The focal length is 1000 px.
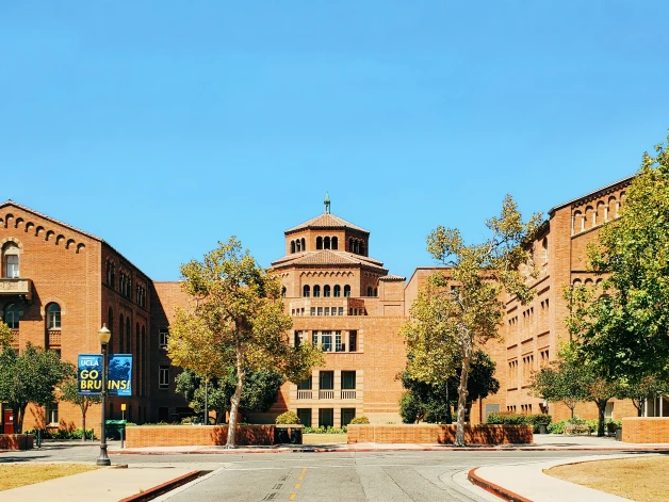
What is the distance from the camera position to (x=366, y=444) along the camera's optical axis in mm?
50129

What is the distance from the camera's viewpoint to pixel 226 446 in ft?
161

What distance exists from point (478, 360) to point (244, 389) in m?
18.1

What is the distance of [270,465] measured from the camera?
35.2 m

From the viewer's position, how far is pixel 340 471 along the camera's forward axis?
101 ft

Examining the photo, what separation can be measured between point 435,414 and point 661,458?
31.5 metres

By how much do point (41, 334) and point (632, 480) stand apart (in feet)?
178

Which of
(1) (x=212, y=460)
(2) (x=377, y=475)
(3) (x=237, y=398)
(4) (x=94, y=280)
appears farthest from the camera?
(4) (x=94, y=280)

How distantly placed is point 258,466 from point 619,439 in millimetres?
25705

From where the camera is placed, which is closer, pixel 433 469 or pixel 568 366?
pixel 433 469

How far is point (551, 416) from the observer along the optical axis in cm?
6844

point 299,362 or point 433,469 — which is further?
point 299,362

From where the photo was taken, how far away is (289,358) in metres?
50.0

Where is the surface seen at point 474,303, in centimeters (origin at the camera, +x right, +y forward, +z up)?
(690, 4893, -257)

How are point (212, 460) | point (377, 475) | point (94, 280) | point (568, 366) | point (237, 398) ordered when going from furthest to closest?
1. point (94, 280)
2. point (568, 366)
3. point (237, 398)
4. point (212, 460)
5. point (377, 475)

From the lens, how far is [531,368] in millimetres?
78672

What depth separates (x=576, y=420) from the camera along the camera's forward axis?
2543 inches

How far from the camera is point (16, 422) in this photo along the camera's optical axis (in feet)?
216

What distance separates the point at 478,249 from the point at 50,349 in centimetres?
3686

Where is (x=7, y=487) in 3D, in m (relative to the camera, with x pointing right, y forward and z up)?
(-7.93, 24.53, -5.75)

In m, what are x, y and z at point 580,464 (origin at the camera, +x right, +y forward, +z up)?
(7.81, 31.52, -6.78)

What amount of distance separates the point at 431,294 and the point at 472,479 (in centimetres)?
2604

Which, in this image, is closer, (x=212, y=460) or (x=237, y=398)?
(x=212, y=460)
